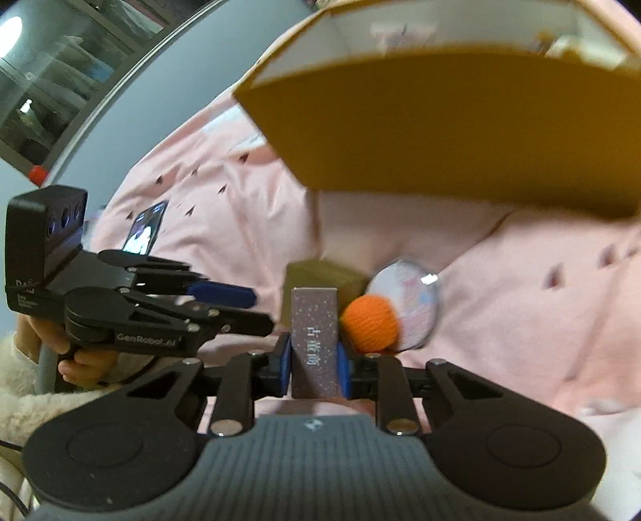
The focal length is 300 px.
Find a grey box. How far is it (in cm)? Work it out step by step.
Location: (315, 306)
Edges: (315, 287), (315, 398)
Size in pixels = 398 - 287 = 111 px
True size: about 4.9 cm
Distance = focal length * true size / size in pixels = 300 * 4.9 / 111 = 13.2 cm
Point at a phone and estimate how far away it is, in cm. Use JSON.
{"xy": [143, 232], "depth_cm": 33.7}
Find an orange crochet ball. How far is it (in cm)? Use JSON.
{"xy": [368, 321], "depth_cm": 20.2}
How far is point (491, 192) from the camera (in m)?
0.178
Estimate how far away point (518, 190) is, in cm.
16.3
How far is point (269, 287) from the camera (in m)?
0.300
